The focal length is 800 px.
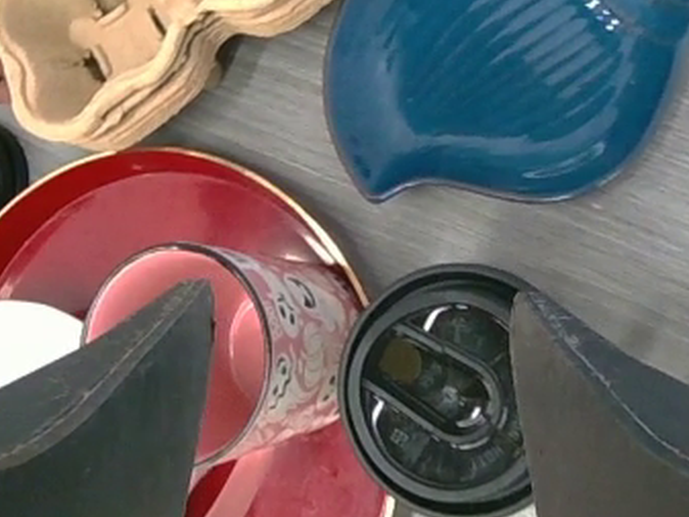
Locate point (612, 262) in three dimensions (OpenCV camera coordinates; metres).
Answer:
(0.124, 0.002, 0.367)

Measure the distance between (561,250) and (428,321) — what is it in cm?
12.6

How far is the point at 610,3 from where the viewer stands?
35.7cm

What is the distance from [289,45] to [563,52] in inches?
6.01

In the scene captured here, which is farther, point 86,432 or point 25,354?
point 25,354

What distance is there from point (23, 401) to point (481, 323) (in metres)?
0.20

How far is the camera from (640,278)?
14.24 inches

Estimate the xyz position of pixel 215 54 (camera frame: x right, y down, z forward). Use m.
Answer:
(-0.066, -0.106, 0.410)

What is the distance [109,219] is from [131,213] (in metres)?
0.02

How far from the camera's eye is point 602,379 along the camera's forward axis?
0.10 meters

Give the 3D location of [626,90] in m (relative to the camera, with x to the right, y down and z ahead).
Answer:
(0.126, -0.075, 0.349)

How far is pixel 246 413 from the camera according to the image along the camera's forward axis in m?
0.32

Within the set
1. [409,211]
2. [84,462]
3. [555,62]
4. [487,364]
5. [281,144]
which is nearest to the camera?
[84,462]

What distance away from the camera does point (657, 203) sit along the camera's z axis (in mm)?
361

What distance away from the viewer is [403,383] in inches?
11.05

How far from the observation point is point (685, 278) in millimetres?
355

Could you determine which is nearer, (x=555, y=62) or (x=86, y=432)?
(x=86, y=432)

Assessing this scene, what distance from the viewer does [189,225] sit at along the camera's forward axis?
449 millimetres

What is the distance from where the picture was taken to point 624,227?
366 millimetres

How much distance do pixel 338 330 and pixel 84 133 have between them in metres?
0.16

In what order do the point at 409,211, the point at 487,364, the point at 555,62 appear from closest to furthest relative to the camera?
the point at 487,364
the point at 555,62
the point at 409,211

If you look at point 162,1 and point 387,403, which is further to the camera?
point 162,1

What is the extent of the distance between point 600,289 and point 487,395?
12.8cm
